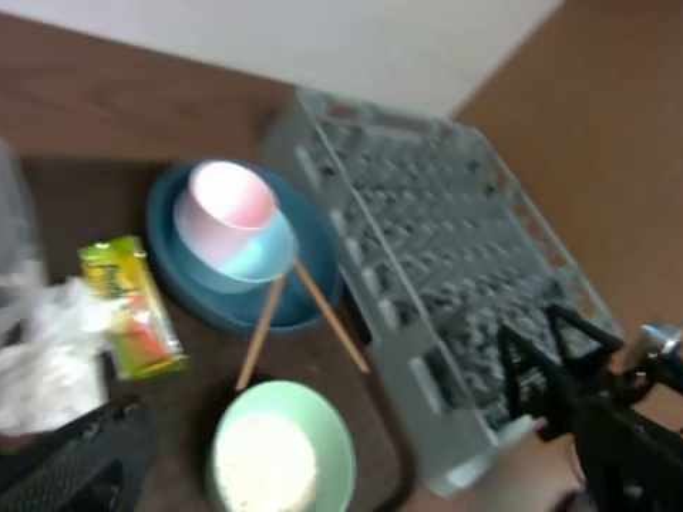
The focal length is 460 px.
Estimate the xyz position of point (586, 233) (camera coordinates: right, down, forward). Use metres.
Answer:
(0.504, -0.045, 0.921)

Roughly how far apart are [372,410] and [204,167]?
11.65 inches

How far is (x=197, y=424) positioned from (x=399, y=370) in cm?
21.2

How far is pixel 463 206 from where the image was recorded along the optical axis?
765 millimetres

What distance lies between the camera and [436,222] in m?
0.685

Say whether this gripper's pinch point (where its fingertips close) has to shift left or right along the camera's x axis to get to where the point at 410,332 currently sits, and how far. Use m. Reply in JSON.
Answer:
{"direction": "right", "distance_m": 0.068}

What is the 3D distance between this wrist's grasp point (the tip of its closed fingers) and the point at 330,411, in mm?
319

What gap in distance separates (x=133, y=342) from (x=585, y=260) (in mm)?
868

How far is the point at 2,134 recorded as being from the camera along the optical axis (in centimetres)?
42.3

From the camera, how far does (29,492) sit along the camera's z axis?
6.4 centimetres

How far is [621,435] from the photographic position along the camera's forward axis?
8.0 cm

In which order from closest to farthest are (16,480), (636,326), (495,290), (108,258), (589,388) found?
(16,480) < (589,388) < (108,258) < (495,290) < (636,326)

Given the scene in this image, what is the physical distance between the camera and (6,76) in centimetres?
46.2

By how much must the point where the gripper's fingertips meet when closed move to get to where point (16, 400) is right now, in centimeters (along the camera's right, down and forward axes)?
(-20.9, 5.7, 20.4)

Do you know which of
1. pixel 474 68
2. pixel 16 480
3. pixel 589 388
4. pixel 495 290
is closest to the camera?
pixel 16 480

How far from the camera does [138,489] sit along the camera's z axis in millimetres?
93

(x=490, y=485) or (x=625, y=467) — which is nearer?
(x=625, y=467)

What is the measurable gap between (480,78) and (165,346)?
0.931 m

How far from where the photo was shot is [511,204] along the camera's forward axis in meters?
0.876

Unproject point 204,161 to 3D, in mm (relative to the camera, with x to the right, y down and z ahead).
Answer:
(-140, -97, 482)

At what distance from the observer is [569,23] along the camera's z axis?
915 mm

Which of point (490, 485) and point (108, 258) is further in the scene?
point (490, 485)

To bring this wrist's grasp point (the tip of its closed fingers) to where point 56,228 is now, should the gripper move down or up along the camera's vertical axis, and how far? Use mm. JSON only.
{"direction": "up", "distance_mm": 57}

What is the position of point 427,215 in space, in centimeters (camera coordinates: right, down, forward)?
(12.8, -6.0, 67.8)

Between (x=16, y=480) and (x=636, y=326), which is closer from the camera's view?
(x=16, y=480)

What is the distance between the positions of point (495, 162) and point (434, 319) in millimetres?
427
